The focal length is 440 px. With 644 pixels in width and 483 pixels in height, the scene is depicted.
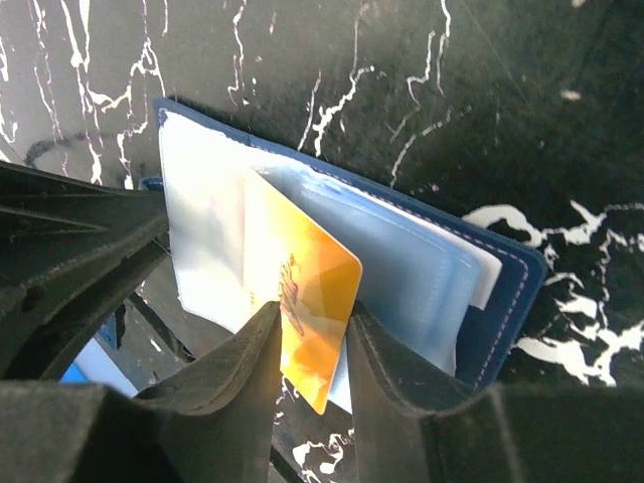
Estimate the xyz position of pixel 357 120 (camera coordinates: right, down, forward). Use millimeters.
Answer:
(10, -35, 125)

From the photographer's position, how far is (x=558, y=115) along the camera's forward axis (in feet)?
0.304

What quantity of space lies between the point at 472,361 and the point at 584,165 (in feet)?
0.209

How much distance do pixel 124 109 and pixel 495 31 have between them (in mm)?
173

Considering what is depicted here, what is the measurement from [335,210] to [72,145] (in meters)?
0.206

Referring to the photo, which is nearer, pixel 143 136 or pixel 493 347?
pixel 493 347

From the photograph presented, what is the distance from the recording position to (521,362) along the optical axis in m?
0.125

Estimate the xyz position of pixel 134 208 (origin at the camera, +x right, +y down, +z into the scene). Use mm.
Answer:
(-79, -14, 182)

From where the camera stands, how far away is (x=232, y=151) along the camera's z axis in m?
0.157

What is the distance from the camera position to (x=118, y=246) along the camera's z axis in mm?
165

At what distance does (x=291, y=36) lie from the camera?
0.419 feet

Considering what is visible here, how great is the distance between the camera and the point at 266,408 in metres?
0.097

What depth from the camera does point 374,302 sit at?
13.8 cm

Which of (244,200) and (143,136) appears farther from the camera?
(143,136)

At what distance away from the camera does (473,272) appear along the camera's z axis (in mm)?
114

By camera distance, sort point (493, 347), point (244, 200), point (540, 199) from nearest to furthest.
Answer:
point (540, 199) → point (493, 347) → point (244, 200)

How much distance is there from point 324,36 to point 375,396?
9.6cm

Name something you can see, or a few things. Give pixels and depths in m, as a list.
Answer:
- orange-yellow credit card [307,282]: 0.138 m
- holder [496,302]: 0.116 m
